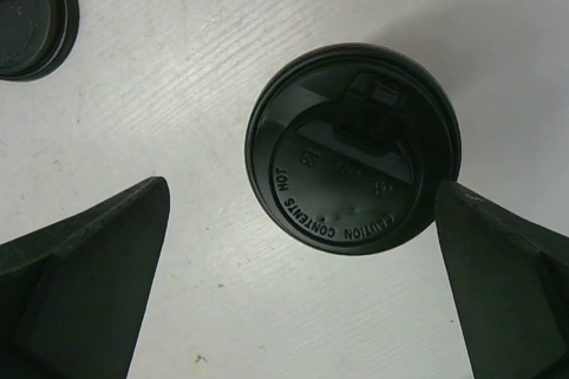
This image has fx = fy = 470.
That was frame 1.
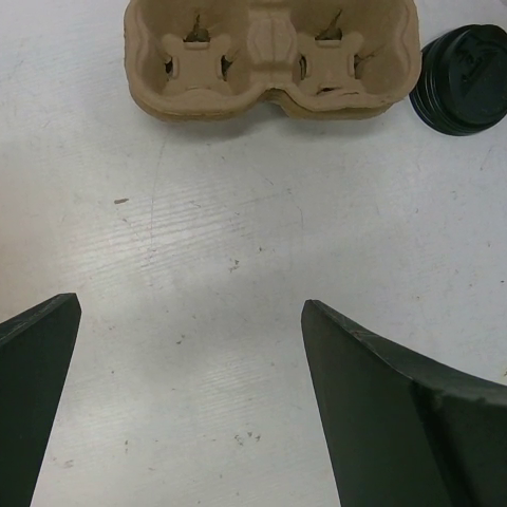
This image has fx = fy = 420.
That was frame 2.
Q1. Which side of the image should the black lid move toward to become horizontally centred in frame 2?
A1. left

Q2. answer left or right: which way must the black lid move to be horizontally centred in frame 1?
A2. right

